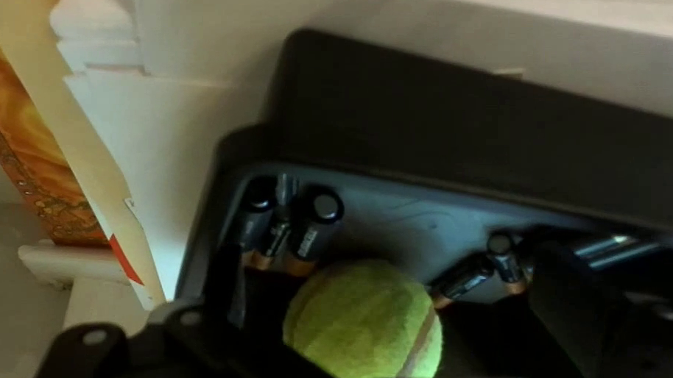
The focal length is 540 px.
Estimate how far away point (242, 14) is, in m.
0.131
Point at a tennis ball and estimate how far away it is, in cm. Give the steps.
Location: (363, 323)
Opposite edges: (305, 281), (437, 370)
Span in pixels = sqrt((437 - 305)**2 + (370 - 281)**2) = 159 px
Actual span ~ 6.0 cm
Distance = focal length * actual span / span in pixels = 540 * 6.0 / 159 = 20.4 cm
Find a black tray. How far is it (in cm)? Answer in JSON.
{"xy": [462, 120], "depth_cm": 12.1}
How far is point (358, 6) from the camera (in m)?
0.129
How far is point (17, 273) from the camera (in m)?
0.416
